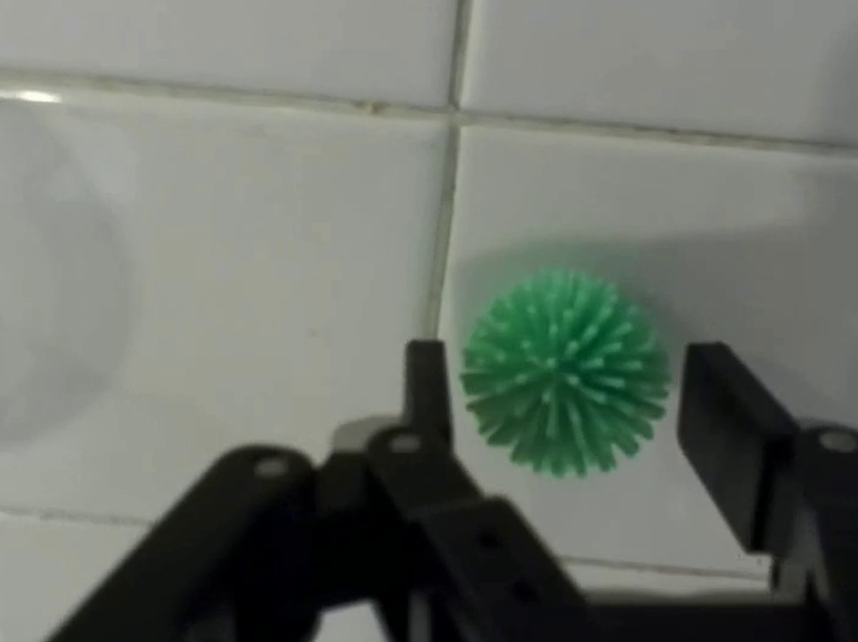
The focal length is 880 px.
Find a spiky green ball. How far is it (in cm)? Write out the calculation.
Location: (564, 375)
Endpoints: (482, 316), (652, 436)
Apparent size = √((652 − 482)² + (436 − 316)²) = 208 px
Physical size ≈ 4.0 cm
Depth = focal length × physical size ÷ apparent size = 880 × 4.0 ÷ 208 = 16.9 cm
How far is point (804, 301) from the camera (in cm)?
18.2
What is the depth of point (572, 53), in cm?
15.9
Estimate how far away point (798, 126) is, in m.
0.164
